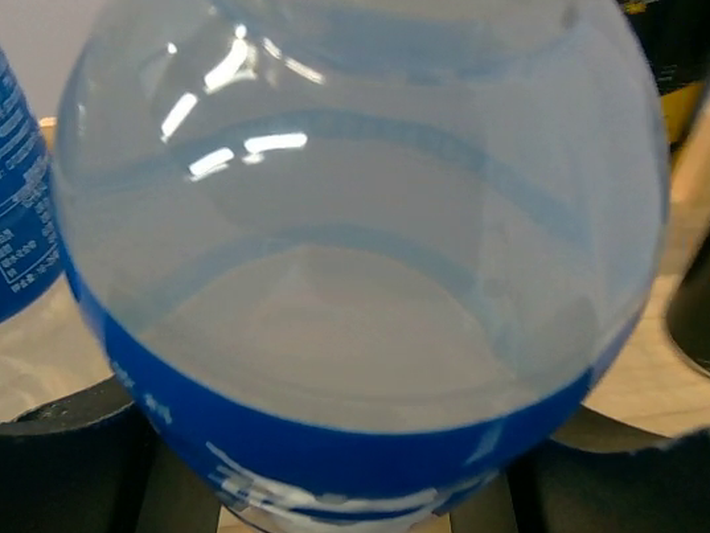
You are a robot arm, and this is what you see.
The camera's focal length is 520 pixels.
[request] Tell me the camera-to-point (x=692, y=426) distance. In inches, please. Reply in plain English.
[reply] Point (x=692, y=426) lies at roughly 8 in from the camera.
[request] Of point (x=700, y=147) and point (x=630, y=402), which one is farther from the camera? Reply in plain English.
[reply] Checking point (x=630, y=402) against point (x=700, y=147), the farther from the camera turns out to be point (x=700, y=147).
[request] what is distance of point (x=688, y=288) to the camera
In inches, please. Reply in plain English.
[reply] From where the picture was taken, point (x=688, y=288) is about 8 in away.
